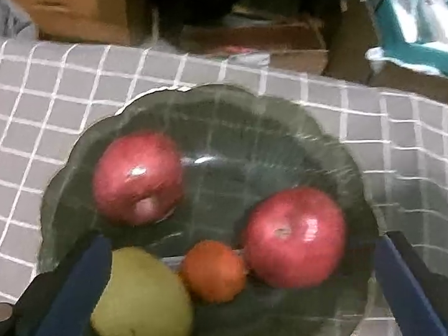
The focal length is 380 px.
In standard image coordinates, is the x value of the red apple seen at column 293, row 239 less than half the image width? no
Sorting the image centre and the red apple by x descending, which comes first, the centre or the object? the object
